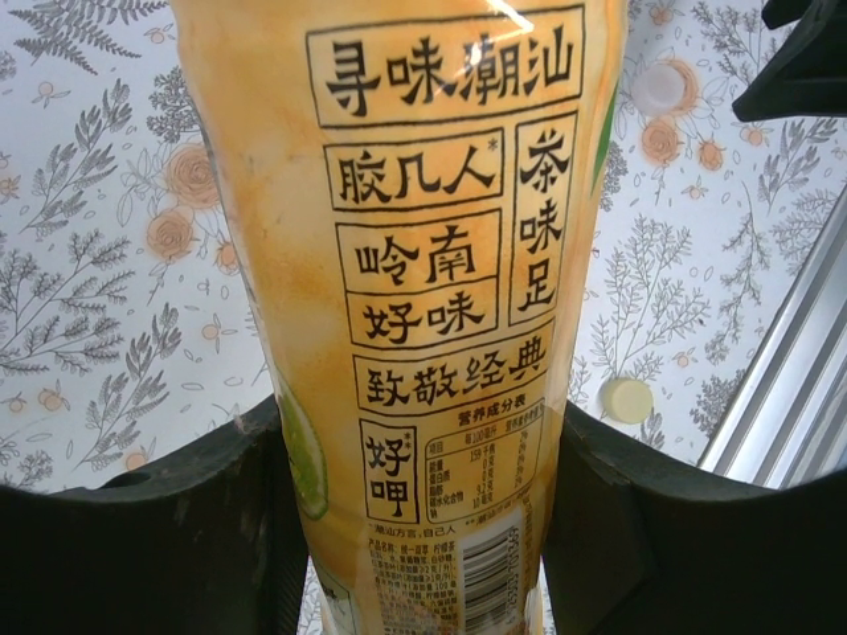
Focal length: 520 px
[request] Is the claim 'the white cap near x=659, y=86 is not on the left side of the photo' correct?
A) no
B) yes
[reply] B
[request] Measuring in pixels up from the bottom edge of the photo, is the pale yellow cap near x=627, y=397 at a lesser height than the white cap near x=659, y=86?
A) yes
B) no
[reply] A
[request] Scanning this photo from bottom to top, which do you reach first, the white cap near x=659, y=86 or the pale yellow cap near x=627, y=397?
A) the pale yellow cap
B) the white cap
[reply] A
